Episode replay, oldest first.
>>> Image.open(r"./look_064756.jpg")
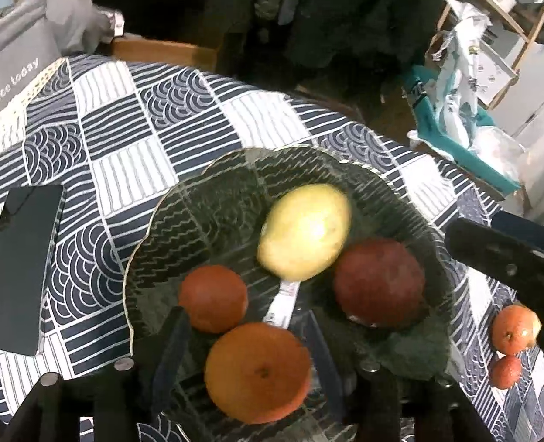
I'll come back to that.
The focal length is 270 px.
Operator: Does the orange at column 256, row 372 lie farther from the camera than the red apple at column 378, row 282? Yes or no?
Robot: No
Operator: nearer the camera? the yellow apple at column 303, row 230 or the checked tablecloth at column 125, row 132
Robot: yellow apple
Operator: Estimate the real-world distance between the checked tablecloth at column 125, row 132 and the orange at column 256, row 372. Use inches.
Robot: 9.8
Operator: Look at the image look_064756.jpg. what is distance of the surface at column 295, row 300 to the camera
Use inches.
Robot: 8.2
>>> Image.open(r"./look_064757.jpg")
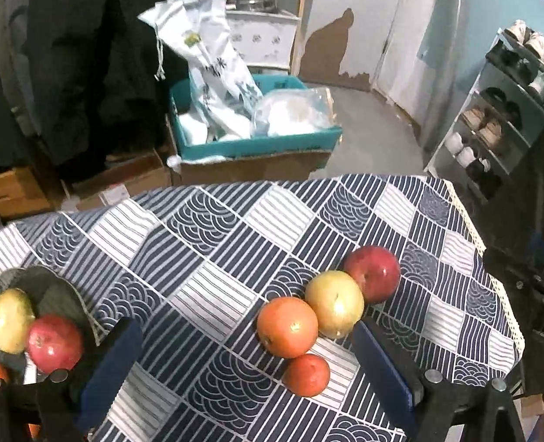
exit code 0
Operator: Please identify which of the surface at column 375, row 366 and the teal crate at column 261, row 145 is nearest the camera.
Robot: surface at column 375, row 366
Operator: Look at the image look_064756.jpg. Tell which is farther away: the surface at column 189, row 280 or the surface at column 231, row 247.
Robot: surface at column 231, row 247
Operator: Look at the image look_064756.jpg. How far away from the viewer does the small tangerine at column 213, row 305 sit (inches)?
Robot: 6.2
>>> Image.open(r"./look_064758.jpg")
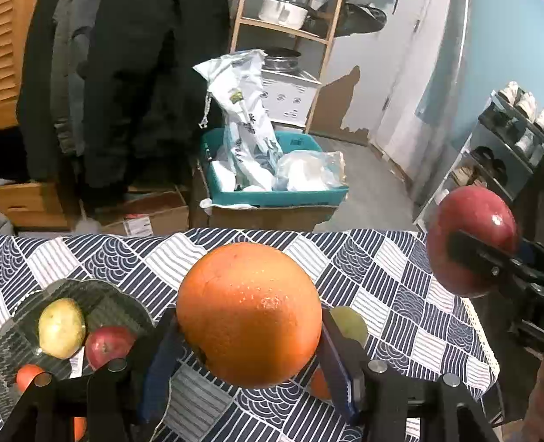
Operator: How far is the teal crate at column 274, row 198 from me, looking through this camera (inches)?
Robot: 23.8
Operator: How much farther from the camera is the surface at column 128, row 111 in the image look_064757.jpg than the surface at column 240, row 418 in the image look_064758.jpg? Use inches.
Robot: 10.7
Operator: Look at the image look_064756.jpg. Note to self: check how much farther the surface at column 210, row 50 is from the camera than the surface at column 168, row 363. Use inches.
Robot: 19.3
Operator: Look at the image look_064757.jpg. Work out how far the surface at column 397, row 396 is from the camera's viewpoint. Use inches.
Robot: 2.6
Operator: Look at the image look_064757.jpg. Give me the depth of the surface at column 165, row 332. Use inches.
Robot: 9.2
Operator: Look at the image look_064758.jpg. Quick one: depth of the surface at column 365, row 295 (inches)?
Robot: 17.6
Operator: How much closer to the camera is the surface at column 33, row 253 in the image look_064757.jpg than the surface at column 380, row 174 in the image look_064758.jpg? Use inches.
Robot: 56.8
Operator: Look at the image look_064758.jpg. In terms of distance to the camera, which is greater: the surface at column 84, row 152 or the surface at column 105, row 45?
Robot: surface at column 84, row 152
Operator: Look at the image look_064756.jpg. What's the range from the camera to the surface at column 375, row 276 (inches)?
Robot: 6.7
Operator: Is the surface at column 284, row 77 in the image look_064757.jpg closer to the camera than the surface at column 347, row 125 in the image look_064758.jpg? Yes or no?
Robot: Yes
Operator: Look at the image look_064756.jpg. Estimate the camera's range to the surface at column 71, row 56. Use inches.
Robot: 9.8
